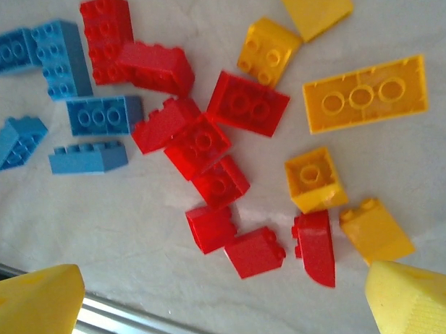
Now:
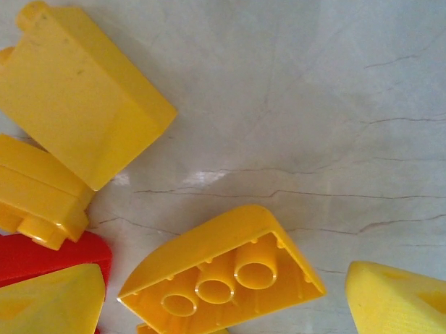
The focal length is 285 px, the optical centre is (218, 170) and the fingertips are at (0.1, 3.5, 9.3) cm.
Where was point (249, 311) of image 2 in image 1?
[371, 118]
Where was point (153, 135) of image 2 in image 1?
[344, 11]
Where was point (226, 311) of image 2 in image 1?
[357, 116]
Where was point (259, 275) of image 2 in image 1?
[392, 91]
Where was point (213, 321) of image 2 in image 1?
[347, 120]
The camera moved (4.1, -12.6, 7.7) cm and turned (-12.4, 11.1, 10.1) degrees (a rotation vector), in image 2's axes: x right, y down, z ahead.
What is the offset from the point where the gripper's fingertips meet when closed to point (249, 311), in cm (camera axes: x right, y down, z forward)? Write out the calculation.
Same point in image 1: (371, 118)
Lens distortion: small
With the camera's turn undone = (371, 118) rotated by (12.4, -11.1, -10.1) degrees = (298, 36)
Shift in y = 36 − 311 = -275 px
Pixels from centre = 36 − 170 = -134 px
Depth = (focal length × move down − pixels from centre × move ahead) / shift = (285 × (-12.6) − (-134) × 7.7) / (-275) = (-3591 − (-1031.8)) / (-275) = -2559.2 / (-275) = 9.3 cm
Right of the camera = (x − centre x) × depth / focal length = (249 − 218) × 9.3 / 285 = 1.0 cm
Down from the camera = (y − centre y) × depth / focal length = (311 − 170) × 9.3 / 285 = 4.6 cm
Offset = (right, down, depth) − fingertips = (1.0, 4.6, 9.3) − (0.1, 3.5, 9.3) = (0.9, 1.1, 0.0) cm
Between the fingers? maybe
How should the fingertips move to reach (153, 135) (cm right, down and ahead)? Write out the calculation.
Same point in image 1: (344, 11)
Lens distortion: small
With the camera's turn undone = (344, 11) rotated by (12.4, -11.1, -10.1) degrees = (260, -87)
Shift in y = -87 − 135 = -222 px
Pixels from centre = -87 − 170 = -257 px
Depth = (focal length × move down − pixels from centre × move ahead) / shift = (285 × (-12.6) − (-257) × 7.7) / (-222) = (-3591 − (-1978.9)) / (-222) = -1612.1 / (-222) = 7.3 cm
Right of the camera = (x − centre x) × depth / focal length = (153 − 218) × 7.3 / 285 = -1.7 cm
Down from the camera = (y − centre y) × depth / focal length = (135 − 170) × 7.3 / 285 = -0.9 cm
Offset = (right, down, depth) − fingertips = (-1.7, -0.9, 7.3) − (0.1, 3.5, 9.3) = (-1.8, -4.4, -2.0) cm
Between the fingers? no
